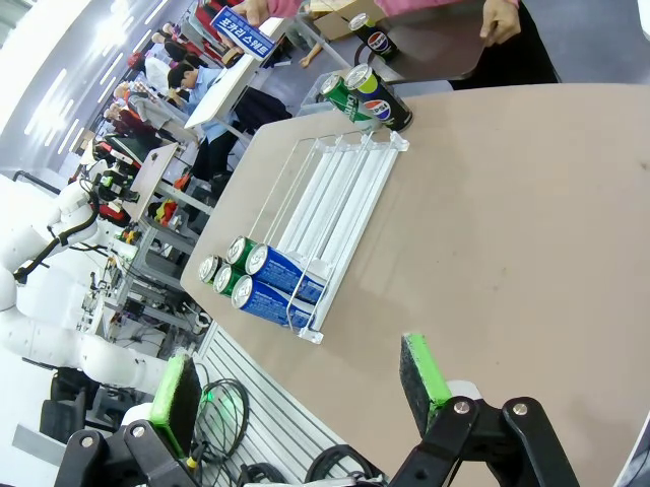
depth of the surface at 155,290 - 113.9 in.
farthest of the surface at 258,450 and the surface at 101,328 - The surface at 101,328.
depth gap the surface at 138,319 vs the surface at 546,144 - 96.9 in.
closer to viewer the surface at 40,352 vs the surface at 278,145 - The surface at 40,352.
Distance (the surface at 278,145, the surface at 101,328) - 78.7 in.
